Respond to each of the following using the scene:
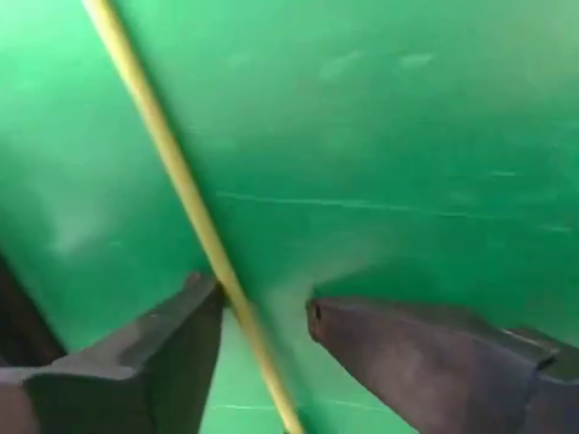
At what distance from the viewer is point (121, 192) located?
3.76 inches

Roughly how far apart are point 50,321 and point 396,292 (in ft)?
0.344

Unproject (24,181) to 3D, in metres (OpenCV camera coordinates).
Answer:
(-0.071, -0.010, 0.102)

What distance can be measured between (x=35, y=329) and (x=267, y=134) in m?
0.099

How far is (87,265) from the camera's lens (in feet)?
0.351

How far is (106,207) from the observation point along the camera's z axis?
0.098 meters

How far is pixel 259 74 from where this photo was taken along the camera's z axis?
3.06 inches

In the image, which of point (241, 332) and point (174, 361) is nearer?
point (174, 361)

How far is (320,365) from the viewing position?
3.87 inches

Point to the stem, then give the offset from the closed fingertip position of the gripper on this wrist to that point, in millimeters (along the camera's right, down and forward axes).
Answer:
(171, 169), offset (-33, -31, -23)

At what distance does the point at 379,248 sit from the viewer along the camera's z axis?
85 mm

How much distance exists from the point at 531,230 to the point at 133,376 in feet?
0.245

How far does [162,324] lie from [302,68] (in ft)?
0.182

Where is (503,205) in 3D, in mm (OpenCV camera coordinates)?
(41, -2, 76)

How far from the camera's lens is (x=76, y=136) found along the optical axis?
0.305 feet

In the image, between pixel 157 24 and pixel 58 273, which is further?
pixel 58 273

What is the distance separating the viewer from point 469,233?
0.259ft
